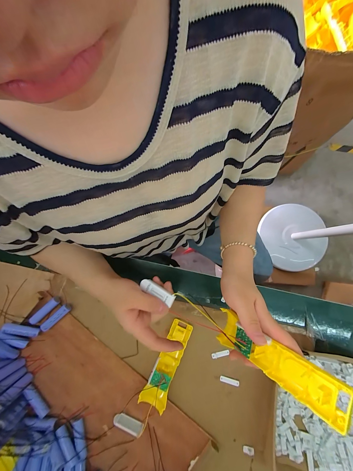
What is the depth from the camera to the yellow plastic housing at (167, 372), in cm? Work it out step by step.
Opposite edges: (188, 324), (150, 405)
Actual size across the view ≈ 17.7 cm
Size in pixels = √((188 − 150)² + (405 − 324)²) = 89 px
Focal length ≈ 190 px
Distance from the camera = focal length × actual size / size in pixels = 190 × 17.7 / 89 = 37.8 cm
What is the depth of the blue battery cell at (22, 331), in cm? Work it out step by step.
Opposite edges: (1, 327), (38, 333)
Actual size across the view ≈ 7.8 cm
Size in pixels = √((38 − 1)² + (333 − 327)²) = 37 px
Distance from the camera = focal length × actual size / size in pixels = 190 × 7.8 / 37 = 40.1 cm
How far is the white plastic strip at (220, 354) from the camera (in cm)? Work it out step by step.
Opposite edges: (211, 357), (229, 352)
Actual size across the view ≈ 3.9 cm
Size in pixels = √((229 − 211)² + (357 − 352)²) = 19 px
Distance from the camera = focal length × actual size / size in pixels = 190 × 3.9 / 19 = 39.0 cm
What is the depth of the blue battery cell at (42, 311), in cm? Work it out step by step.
Opposite edges: (29, 324), (58, 298)
Actual size across the view ≈ 8.4 cm
Size in pixels = √((58 − 29)² + (324 − 298)²) = 39 px
Distance from the camera = focal length × actual size / size in pixels = 190 × 8.4 / 39 = 40.9 cm
